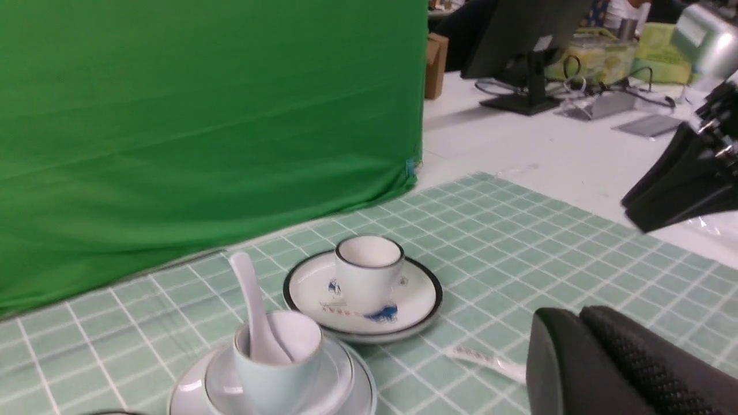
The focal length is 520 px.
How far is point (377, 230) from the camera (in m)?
0.811
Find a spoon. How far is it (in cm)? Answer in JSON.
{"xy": [267, 352], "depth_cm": 45.5}
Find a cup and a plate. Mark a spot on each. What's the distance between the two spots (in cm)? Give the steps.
Cup: at (370, 255), depth ~ 60.7 cm
Plate: at (311, 290), depth ~ 64.3 cm
Difference across the image ~ 8.6 cm
Depth difference = 64.3 - 60.7 = 3.6 cm
Straight-line distance = sqrt(difference across the image**2 + depth difference**2) = sqrt(8.6**2 + 3.6**2) = 9.3 cm
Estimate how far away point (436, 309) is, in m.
0.597
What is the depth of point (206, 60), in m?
0.634
